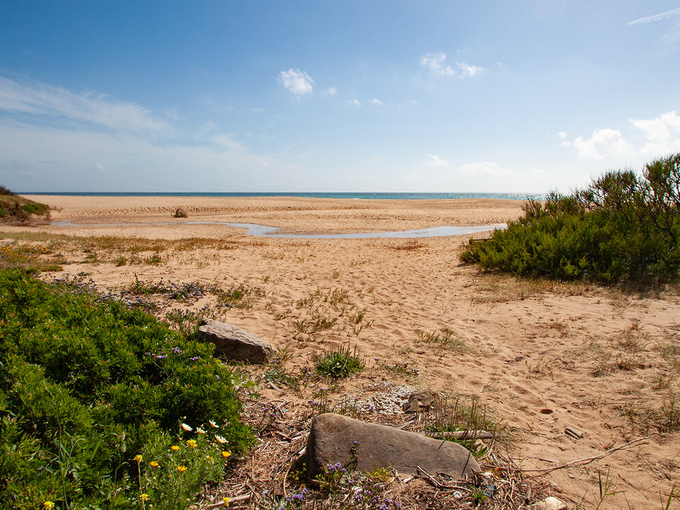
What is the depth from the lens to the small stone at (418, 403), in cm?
367.2
